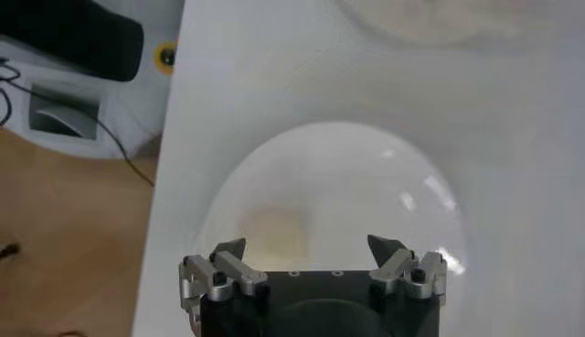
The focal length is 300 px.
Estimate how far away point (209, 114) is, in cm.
34.6
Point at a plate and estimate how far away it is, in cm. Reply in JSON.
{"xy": [337, 184], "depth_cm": 35.9}
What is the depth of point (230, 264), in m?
0.165
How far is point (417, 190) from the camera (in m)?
0.360
